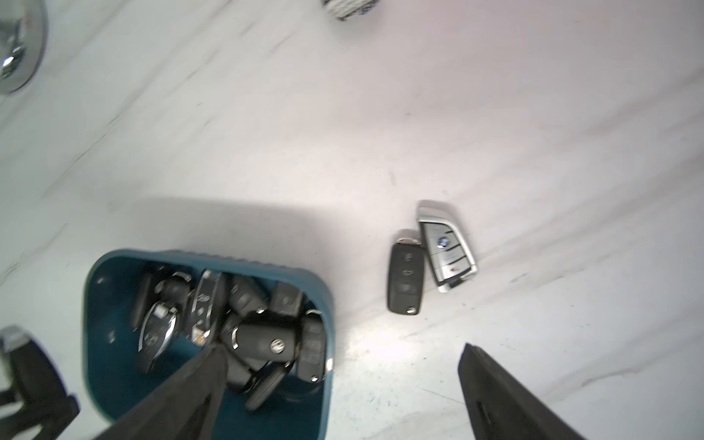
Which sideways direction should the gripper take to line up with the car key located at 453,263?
Right
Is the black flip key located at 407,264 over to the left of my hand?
No
